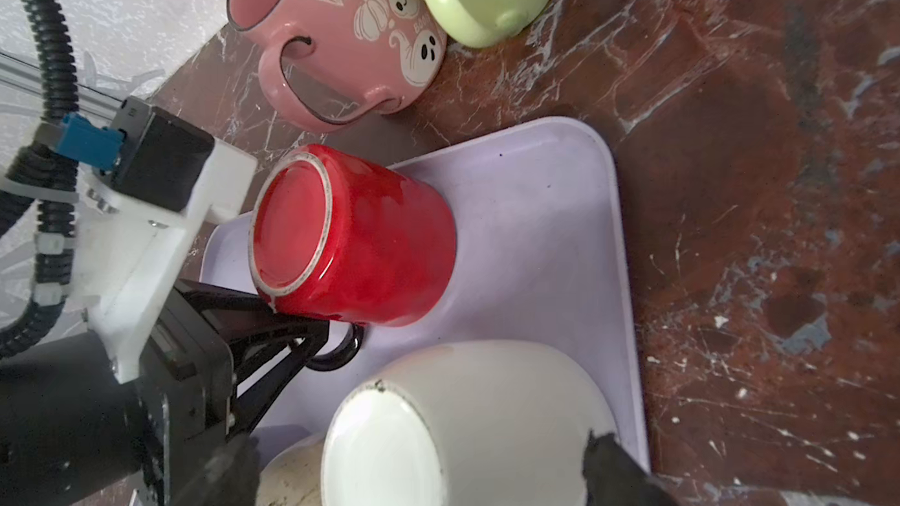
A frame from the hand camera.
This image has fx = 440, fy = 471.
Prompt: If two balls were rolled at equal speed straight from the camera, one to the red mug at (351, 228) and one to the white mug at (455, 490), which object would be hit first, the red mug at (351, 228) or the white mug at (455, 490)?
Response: The white mug

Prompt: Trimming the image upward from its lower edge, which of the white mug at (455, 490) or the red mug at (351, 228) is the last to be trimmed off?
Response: The red mug

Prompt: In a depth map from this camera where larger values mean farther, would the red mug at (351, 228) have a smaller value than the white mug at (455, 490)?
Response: No

